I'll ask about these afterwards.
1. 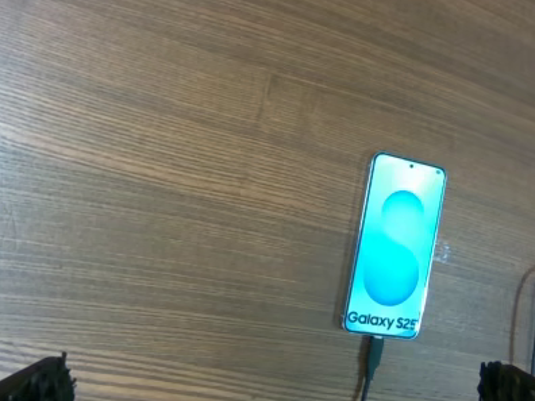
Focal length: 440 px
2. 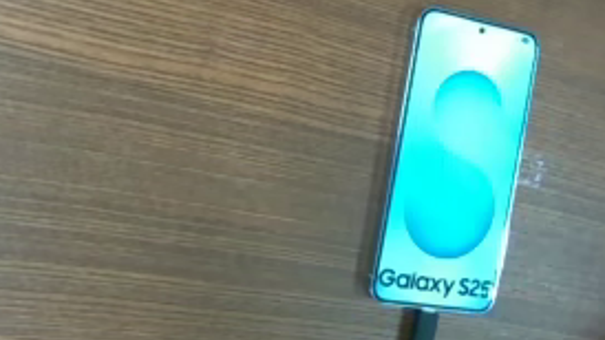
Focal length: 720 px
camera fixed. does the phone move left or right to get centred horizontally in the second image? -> Left.
